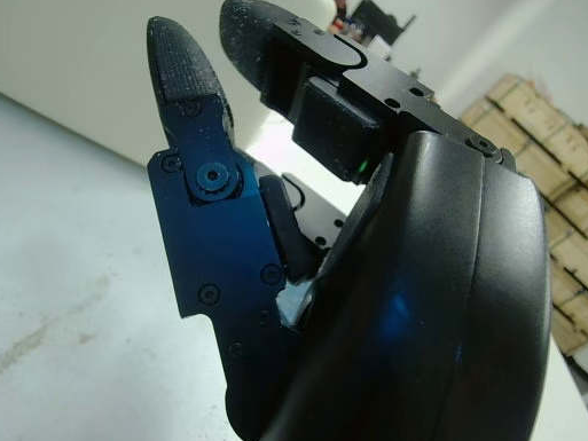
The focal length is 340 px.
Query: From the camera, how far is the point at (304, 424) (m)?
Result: 0.053 m.
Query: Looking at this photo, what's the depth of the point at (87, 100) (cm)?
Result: 23.4 cm.
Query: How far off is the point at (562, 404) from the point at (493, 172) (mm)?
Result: It comes to 532 mm.
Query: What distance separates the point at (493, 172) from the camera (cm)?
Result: Maybe 7.1 cm.
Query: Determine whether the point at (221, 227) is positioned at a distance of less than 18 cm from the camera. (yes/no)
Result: Yes
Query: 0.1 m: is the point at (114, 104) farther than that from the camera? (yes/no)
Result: Yes
